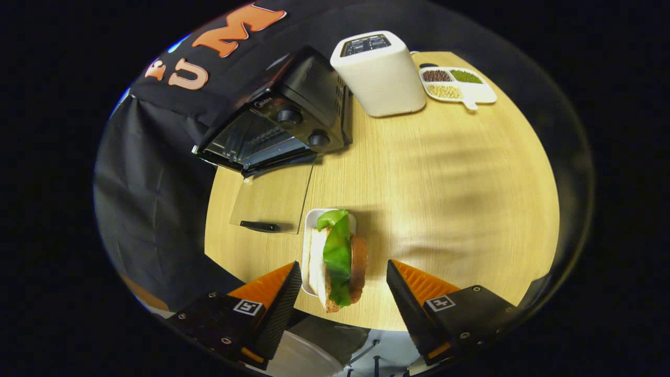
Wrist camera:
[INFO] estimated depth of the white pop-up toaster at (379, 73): 18 centimetres
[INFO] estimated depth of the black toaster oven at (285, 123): 21 centimetres
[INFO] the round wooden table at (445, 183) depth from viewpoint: 22 centimetres
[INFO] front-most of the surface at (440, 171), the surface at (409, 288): the surface at (409, 288)
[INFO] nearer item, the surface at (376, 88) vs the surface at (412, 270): the surface at (412, 270)
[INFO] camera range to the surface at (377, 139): 30 centimetres
